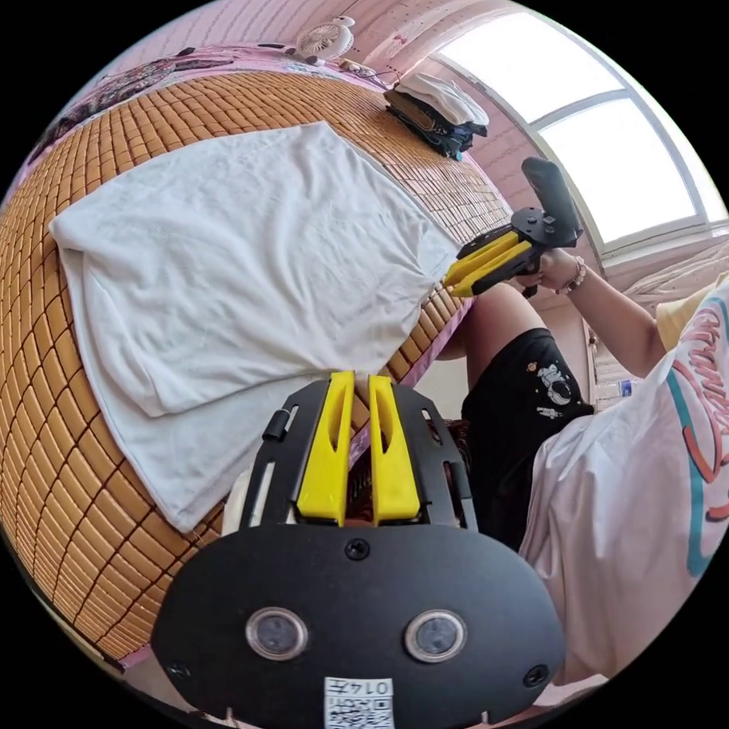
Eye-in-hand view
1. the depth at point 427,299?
roughly 264 mm
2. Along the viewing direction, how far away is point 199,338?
roughly 133 mm
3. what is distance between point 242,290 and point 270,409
roughly 93 mm
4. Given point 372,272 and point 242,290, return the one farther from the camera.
point 372,272
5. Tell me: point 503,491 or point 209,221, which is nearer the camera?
point 209,221
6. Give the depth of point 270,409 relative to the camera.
roughly 151 mm
